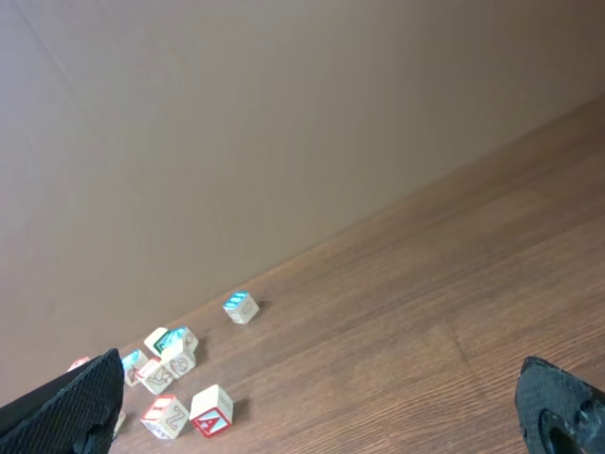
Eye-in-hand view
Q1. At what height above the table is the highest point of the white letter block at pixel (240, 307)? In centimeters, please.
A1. 2.9

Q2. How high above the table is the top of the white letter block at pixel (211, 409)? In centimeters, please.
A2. 3.0

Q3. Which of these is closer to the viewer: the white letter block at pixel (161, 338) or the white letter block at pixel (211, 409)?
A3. white letter block at pixel (211, 409)

